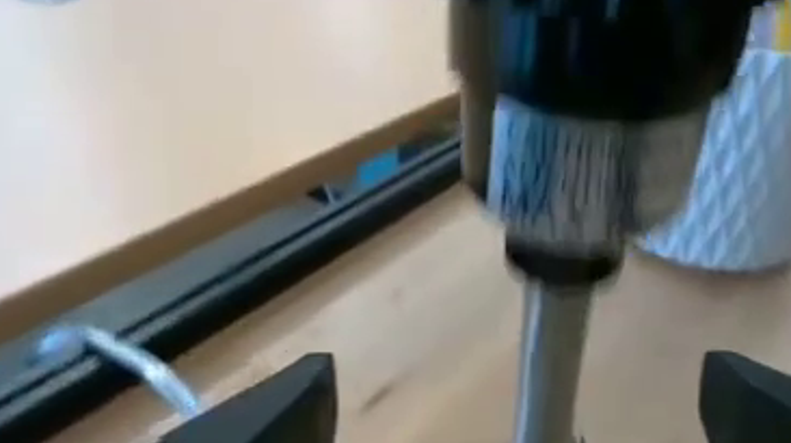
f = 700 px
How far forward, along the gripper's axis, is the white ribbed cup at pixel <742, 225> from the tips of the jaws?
0.242 m

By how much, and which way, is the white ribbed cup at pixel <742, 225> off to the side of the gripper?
right 0.129 m

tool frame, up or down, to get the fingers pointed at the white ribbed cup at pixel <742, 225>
down

